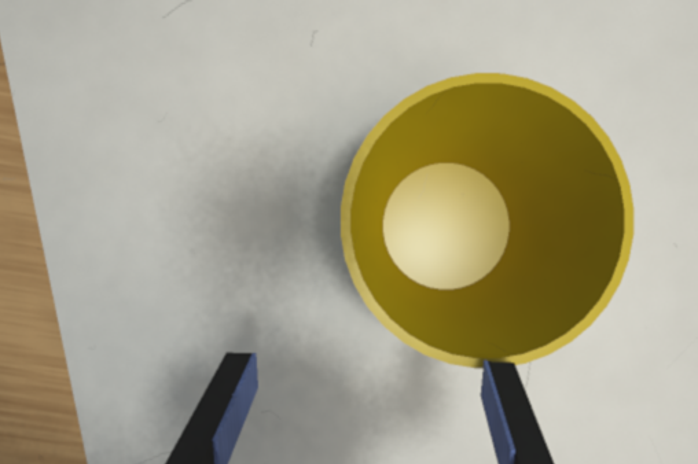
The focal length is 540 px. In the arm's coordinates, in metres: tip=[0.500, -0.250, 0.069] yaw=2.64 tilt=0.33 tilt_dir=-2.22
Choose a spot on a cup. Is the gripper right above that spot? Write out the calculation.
Cup: at (487, 220)
Spot straight below the gripper: (366, 327)
Gap right in the image ~ 0.053 m
Gap up in the image ~ 0.049 m
Image right, in the arm's axes = (cos(yaw), sin(yaw)) = (cos(2.64), sin(2.64)) = (-0.877, 0.481)
Image up, in the arm's axes = (-sin(yaw), cos(yaw)) = (-0.481, -0.877)
Move = gap right * image right + gap up * image up = 0.053 * (-0.877, 0.481) + 0.049 * (-0.481, -0.877) = (-0.070, -0.017) m
Target = tip + move = (0.500, -0.250) + (-0.070, -0.017) = (0.430, -0.267) m
Distance to move = sqrt((-0.070)**2 + (-0.017)**2) = 0.072 m
Lined up (within 0.02 m)? 0.072 >= 0.02, so no
